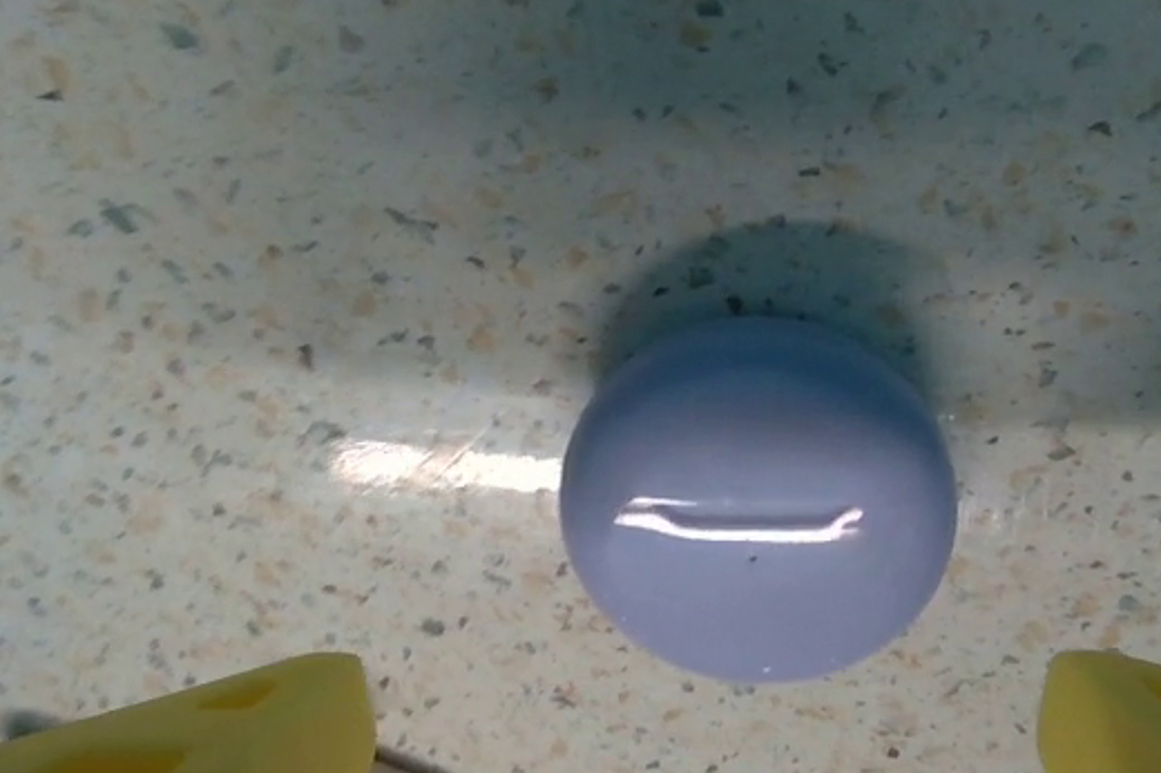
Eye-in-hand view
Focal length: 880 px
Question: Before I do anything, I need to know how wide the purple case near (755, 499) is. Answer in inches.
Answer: About 1.9 inches.

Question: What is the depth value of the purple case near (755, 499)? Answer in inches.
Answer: Looks like 4.0 inches.

